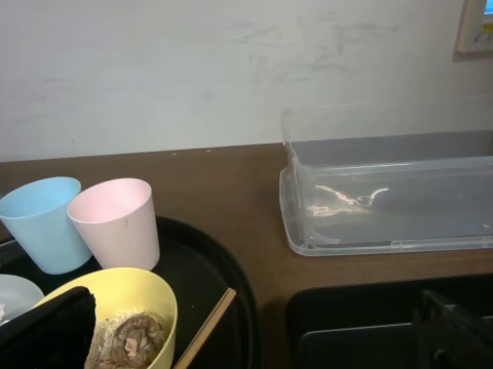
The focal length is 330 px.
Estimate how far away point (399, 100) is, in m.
0.597
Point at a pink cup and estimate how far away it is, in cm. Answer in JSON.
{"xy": [118, 195], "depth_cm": 34.3}
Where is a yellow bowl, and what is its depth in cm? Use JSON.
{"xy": [127, 288], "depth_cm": 28.4}
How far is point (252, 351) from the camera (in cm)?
24.4
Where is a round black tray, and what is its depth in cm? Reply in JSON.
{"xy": [196, 267], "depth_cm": 33.8}
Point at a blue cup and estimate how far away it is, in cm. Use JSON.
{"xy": [47, 226], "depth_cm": 31.5}
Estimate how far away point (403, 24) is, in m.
0.535
